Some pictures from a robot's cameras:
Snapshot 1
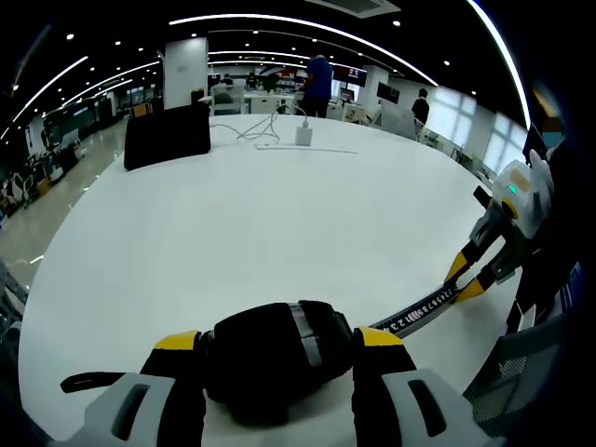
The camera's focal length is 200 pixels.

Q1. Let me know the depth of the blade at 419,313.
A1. 160 mm

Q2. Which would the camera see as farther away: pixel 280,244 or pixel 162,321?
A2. pixel 280,244

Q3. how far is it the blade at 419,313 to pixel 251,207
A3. 247 mm

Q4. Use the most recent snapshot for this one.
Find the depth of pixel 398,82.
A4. 4210 mm

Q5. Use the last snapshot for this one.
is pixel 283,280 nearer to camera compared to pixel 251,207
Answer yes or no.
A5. yes

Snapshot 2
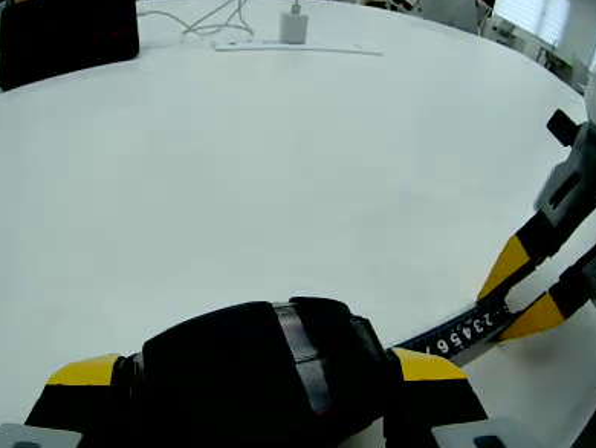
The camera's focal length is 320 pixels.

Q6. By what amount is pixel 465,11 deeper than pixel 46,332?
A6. 1097 mm

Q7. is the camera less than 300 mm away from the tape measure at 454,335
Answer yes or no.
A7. yes

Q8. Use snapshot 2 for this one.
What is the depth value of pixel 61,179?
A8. 203 mm

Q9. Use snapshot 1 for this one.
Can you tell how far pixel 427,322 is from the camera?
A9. 161 mm

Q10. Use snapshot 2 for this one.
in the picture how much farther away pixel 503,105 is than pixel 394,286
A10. 288 mm

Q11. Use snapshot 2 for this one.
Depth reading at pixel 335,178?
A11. 251 mm

